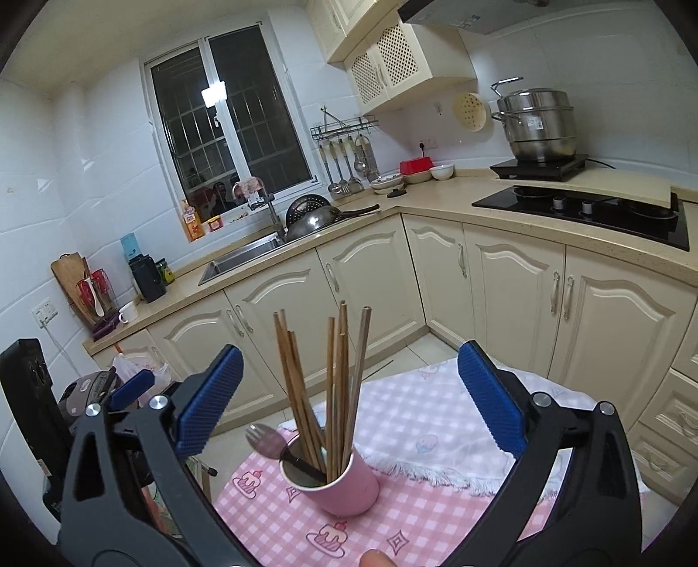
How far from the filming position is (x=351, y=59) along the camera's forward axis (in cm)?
135.2

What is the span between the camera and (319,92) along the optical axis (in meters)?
1.47

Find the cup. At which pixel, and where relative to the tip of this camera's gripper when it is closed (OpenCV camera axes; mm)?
[344, 489], offset (-8, 176, 66)

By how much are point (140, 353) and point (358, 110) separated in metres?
1.90

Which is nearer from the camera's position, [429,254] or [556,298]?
[556,298]

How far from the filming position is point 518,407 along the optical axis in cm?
6.5

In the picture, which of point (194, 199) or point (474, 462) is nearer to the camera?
point (474, 462)

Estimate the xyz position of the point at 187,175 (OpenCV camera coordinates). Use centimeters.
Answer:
(-103.1, -58.2, 139.5)

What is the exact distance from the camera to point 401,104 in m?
1.45

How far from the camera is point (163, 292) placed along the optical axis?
1.16 metres

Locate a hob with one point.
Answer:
(584, 209)

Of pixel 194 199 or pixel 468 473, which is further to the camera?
pixel 194 199

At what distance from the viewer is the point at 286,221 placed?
1402mm

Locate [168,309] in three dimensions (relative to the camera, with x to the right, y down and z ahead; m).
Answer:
(-0.781, 0.174, 0.947)

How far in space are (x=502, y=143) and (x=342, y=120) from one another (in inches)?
39.61

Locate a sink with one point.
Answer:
(244,257)

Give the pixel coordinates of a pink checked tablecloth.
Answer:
(278,515)

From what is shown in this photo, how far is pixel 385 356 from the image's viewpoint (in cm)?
143.9

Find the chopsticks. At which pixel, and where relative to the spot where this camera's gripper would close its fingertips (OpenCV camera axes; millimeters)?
(336, 384), offset (-14, 66, 95)

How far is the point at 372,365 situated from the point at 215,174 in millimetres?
1487

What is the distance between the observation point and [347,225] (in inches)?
45.80

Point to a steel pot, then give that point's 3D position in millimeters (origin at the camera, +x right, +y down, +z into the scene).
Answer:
[541,126], at (584, -437, 589)

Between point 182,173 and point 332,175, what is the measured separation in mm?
978
